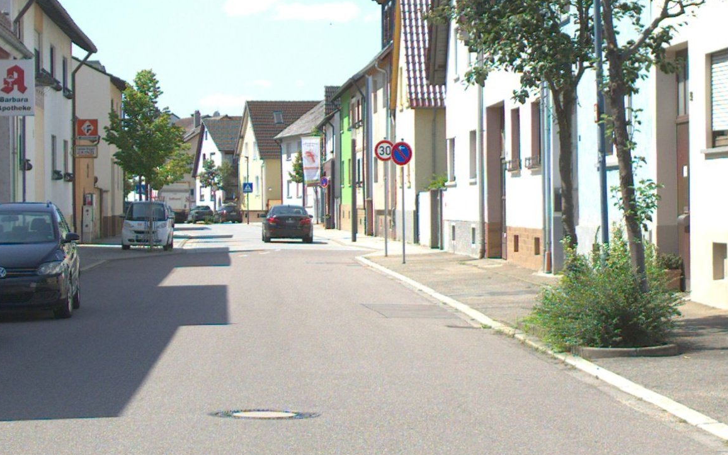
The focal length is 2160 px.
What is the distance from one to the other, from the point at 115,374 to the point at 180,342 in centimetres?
435

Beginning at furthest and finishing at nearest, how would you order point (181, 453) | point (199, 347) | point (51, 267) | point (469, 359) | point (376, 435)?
point (51, 267) > point (199, 347) > point (469, 359) > point (376, 435) > point (181, 453)

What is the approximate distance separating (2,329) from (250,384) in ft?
26.0

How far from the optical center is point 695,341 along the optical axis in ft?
73.7

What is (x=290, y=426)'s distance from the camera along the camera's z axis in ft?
46.7

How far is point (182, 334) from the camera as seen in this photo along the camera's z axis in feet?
80.4

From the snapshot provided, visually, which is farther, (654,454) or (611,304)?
(611,304)

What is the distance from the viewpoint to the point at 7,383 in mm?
18073

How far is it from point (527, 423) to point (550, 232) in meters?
29.7

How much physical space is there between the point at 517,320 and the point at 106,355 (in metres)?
7.73

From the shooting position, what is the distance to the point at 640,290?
21284 mm

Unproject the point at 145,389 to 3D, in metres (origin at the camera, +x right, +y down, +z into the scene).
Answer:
(-1.75, 1.29, 17.26)

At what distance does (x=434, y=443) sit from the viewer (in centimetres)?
1342

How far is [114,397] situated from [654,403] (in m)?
4.12

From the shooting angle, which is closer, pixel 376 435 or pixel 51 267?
pixel 376 435

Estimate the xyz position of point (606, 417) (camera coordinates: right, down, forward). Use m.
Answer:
(1.71, 1.34, 15.34)

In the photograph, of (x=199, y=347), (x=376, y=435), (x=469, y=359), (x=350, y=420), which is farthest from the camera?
(x=199, y=347)

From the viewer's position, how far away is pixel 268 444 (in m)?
13.1

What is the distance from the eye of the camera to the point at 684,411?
15.8m

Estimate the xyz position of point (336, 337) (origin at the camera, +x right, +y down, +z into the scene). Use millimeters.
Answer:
(-307, 1223, 24152)

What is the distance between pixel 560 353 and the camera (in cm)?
2190

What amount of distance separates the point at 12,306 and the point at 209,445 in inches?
480
